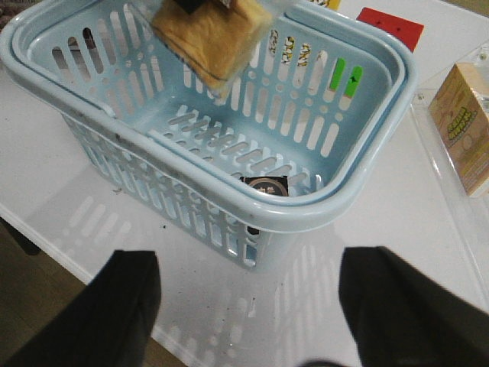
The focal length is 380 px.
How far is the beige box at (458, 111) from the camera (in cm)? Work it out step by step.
Actual size ≈ 14.3 cm
Edge pixels: (458, 63), (458, 175)
Size in the image = 175 - 63 = 112 px
Depth = focal length * actual size / size in the image = 380 * 14.3 / 112 = 48.5 cm
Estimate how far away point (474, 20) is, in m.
0.713
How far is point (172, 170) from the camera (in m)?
0.250
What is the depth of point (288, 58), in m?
0.408
